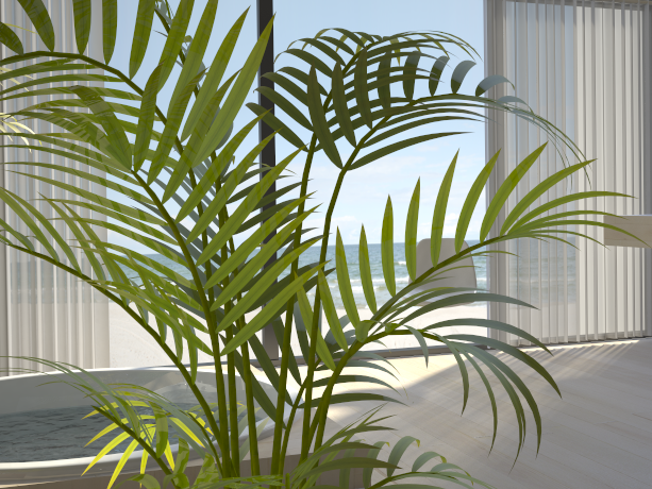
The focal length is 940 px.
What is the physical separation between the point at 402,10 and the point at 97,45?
11.5 meters

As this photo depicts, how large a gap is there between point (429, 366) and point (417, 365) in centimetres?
7

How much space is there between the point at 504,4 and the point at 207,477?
4.59m

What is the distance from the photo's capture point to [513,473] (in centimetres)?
299

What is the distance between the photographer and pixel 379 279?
51.4ft

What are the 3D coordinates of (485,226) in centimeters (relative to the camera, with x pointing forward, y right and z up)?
(121, 21, 2)

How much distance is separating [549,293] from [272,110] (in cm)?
191

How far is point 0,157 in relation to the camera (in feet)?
14.8

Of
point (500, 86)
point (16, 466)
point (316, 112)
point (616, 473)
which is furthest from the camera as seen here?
point (500, 86)

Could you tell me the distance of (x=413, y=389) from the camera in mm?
4364

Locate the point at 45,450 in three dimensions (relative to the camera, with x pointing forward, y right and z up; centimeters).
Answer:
(337, -98, -72)

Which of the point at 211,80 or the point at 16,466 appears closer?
the point at 211,80

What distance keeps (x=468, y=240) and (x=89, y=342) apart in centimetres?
1160

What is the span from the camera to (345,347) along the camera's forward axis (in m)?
1.28

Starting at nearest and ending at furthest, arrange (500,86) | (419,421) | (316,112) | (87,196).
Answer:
(87,196) < (316,112) < (419,421) < (500,86)

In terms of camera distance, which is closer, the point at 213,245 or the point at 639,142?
the point at 213,245

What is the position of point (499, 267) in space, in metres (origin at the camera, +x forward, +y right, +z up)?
(5.36, 1.00, -0.13)

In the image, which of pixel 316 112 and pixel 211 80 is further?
pixel 316 112

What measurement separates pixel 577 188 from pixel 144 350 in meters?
10.8

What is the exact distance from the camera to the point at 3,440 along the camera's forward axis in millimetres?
3529

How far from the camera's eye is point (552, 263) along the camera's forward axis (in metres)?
5.43

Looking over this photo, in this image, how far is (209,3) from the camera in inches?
39.5

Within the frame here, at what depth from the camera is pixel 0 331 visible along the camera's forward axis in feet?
15.0
